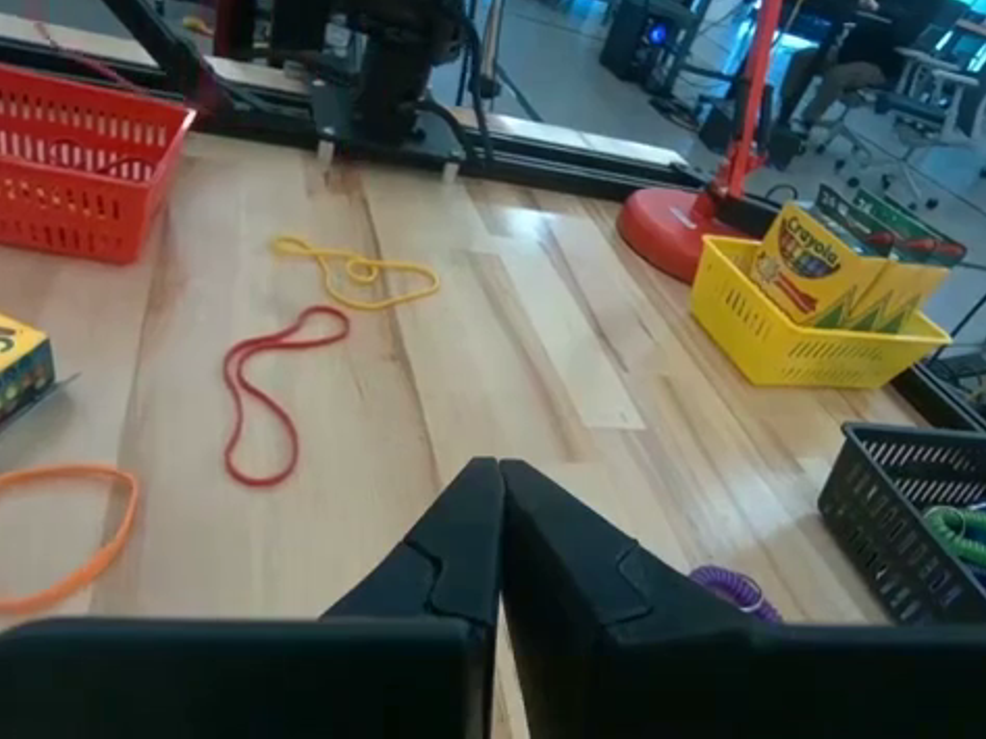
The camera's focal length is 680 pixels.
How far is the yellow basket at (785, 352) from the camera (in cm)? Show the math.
Physical span ≈ 15.3 cm
Edge pixels: (694, 286), (897, 373)
Apparent span = √((897 - 694)² + (373 - 286)²) = 221 px
Distance = focal length · physical span / apparent span = 680 · 15.3 / 221 = 47.1 cm
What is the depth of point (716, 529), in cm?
33.9
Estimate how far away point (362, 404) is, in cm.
33.9
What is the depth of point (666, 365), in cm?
44.6
